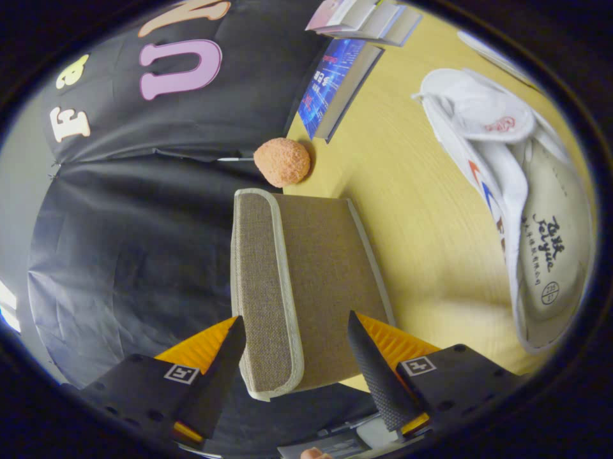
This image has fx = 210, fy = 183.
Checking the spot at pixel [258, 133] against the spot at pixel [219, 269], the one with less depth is the spot at pixel [219, 269].
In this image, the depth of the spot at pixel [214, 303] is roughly 57.5 cm.
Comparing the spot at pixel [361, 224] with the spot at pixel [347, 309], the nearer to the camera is the spot at pixel [347, 309].
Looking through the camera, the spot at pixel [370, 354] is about 8.8 cm away.
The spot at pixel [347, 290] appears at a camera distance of 22.5 cm.
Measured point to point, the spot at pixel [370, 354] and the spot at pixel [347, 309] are 12.5 cm apart.
